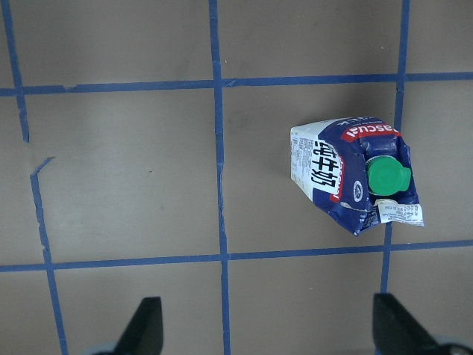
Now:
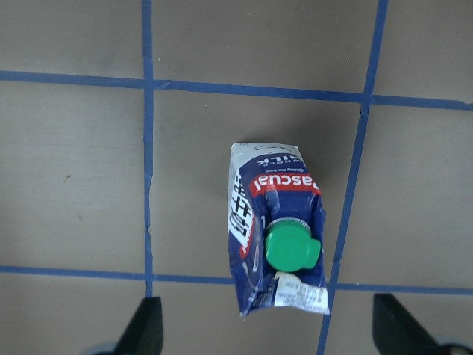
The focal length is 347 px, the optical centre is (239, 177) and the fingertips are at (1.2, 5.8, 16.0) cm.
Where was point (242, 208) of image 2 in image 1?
[327, 164]
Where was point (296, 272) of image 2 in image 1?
[393, 196]
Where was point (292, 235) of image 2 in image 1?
[388, 166]
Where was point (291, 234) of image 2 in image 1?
[387, 165]
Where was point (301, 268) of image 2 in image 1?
[397, 191]
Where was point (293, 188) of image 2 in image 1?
[379, 133]
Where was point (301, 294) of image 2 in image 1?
[399, 212]
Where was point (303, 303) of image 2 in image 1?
[403, 218]
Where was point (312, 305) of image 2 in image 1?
[411, 218]
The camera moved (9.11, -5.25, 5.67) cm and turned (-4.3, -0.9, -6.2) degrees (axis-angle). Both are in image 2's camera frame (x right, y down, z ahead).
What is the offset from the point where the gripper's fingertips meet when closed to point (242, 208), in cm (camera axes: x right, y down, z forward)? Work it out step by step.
In image 1: (327, 164)
Lens distortion: small
Corrected for the turn = (327, 164) rotated by (4.3, 0.9, 6.2) degrees = (336, 148)
Disparity in x = 336 - 242 = 94 px
Pixels from centre = 336 - 239 = 97 px
Depth = (focal length × move right - pixels from centre × move ahead) / disparity = (347 × 9.11 - 97 × 5.67) / 94 = (3161.17 - 549.99) / 94 = 2611.18 / 94 = 27.8 cm
Right of the camera = (x - centre x) × depth / focal length = (242 - 239) × 27.8 / 347 = 0.2 cm
Down from the camera = (y - centre y) × depth / focal length = (208 - 177) × 27.8 / 347 = 2.5 cm
From the fingertips = (right, down, depth) - fingertips = (0.2, 2.5, 27.8) - (1.2, 5.8, 16.0) = (-1.0, -3.3, 11.8) cm
Between the fingers? no
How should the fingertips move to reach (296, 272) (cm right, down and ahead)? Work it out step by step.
In image 1: (393, 196)
Lens distortion: small
Corrected for the turn = (393, 196) rotated by (4.3, 0.9, 6.2) degrees = (398, 187)
Disparity in x = 398 - 296 = 102 px
Pixels from centre = 398 - 239 = 159 px
Depth = (focal length × move right - pixels from centre × move ahead) / disparity = (347 × 9.11 - 159 × 5.67) / 102 = (3161.17 - 901.53) / 102 = 2259.64 / 102 = 22.2 cm
Right of the camera = (x - centre x) × depth / focal length = (296 - 239) × 22.2 / 347 = 3.6 cm
Down from the camera = (y - centre y) × depth / focal length = (272 - 177) × 22.2 / 347 = 6.1 cm
From the fingertips = (right, down, depth) - fingertips = (3.6, 6.1, 22.2) - (1.2, 5.8, 16.0) = (2.4, 0.3, 6.2) cm
Between the fingers? no
